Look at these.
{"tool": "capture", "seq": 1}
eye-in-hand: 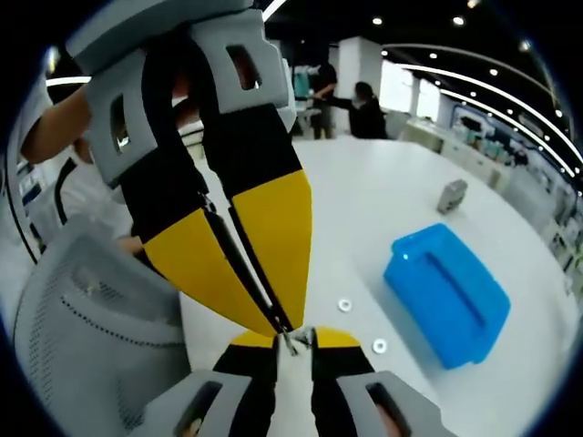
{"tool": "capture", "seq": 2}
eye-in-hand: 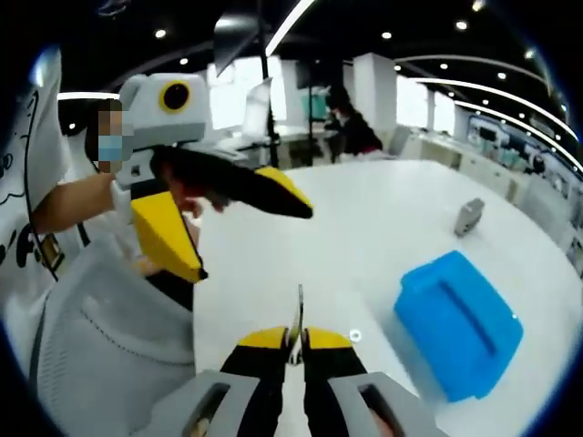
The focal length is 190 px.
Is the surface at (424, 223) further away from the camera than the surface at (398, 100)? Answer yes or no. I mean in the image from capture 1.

no

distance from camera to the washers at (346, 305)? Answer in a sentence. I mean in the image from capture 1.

I'd say 7.7 inches.

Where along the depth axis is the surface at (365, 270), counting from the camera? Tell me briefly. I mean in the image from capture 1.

9.2 inches.

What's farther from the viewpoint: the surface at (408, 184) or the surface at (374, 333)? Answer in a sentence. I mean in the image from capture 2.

The more distant is the surface at (408, 184).

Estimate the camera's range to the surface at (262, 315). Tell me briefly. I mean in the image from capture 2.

8.6 inches from the camera.

